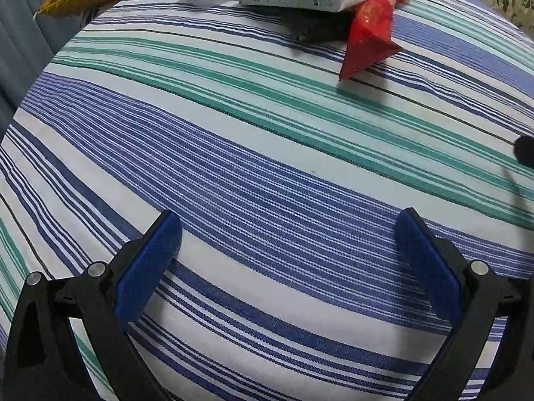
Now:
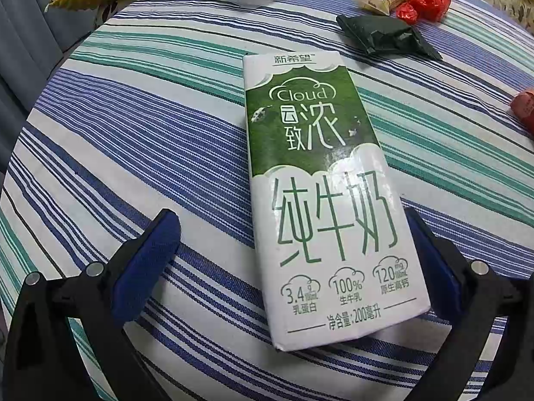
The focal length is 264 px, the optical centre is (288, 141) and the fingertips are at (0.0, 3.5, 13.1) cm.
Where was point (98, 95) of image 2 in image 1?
[72, 94]
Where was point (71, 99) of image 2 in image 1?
[49, 98]
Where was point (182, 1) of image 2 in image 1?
[148, 6]
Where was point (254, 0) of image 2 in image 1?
[209, 0]
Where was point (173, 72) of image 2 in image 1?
[132, 70]
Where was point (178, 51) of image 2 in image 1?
[139, 51]
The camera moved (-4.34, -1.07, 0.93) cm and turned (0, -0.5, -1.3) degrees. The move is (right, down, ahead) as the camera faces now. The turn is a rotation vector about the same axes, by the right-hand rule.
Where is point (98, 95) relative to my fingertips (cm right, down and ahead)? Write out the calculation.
Match in image 1: (72, 94)
Lens distortion: too large to triangulate
Estimated depth ≈ 16.5 cm
Right of the camera ≈ -14.9 cm
Down from the camera ≈ -3.6 cm
From the fingertips = (right, down, depth) - fingertips = (-14.9, -3.6, 16.5) - (0.0, 3.5, 13.1) = (-14.9, -7.1, 3.4) cm
Between the fingers? no
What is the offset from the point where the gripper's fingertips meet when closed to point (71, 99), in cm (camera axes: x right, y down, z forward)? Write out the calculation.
Match in image 1: (49, 98)
Lens distortion: too large to triangulate
Estimated depth ≈ 16.4 cm
Right of the camera ≈ -18.3 cm
Down from the camera ≈ -3.5 cm
From the fingertips = (right, down, depth) - fingertips = (-18.3, -3.5, 16.4) - (0.0, 3.5, 13.1) = (-18.3, -7.0, 3.3) cm
Between the fingers? no
